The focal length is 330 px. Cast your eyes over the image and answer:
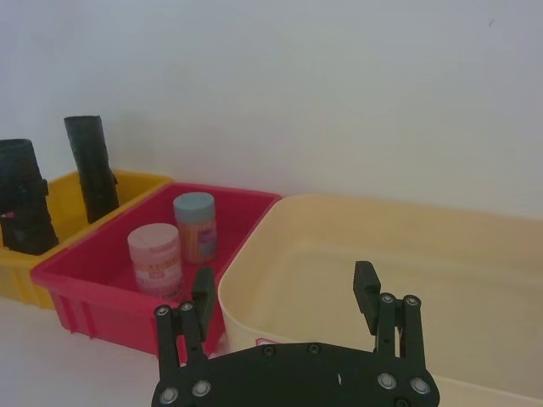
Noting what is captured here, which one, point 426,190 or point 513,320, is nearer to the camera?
point 513,320

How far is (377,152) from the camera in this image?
40.1 cm

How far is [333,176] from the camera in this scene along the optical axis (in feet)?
1.419

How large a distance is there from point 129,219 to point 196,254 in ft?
0.303

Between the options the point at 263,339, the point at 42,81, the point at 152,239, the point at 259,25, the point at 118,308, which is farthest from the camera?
the point at 42,81

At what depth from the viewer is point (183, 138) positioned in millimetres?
483

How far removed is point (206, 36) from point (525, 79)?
351 mm

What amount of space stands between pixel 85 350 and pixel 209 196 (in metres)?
0.204

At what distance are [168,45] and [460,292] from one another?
46.6cm

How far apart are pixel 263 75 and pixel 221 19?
0.272 ft

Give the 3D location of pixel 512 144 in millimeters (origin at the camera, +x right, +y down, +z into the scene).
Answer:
(247, -61, 341)

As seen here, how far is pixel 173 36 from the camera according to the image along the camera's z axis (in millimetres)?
430

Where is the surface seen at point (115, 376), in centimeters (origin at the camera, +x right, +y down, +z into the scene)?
(-13.4, 14.7, 28.1)

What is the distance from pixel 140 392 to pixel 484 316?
1.071ft

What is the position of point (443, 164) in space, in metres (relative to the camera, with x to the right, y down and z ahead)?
(0.194, -0.045, 0.377)

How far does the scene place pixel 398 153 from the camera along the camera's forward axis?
0.392m

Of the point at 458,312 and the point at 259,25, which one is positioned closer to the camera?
the point at 458,312

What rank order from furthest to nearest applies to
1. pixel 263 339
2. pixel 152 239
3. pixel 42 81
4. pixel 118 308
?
1. pixel 42 81
2. pixel 152 239
3. pixel 118 308
4. pixel 263 339

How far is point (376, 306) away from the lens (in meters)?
0.148

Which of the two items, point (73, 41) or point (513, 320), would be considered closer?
point (513, 320)

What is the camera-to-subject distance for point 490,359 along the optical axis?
0.951ft

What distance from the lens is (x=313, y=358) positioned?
4.31 inches

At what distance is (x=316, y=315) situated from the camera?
34.3 cm
